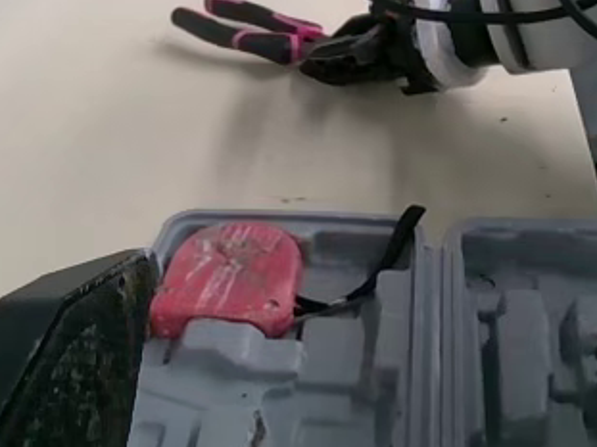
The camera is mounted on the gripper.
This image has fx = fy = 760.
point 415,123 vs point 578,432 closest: Point 578,432
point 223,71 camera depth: 0.485 metres
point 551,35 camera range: 0.353 metres
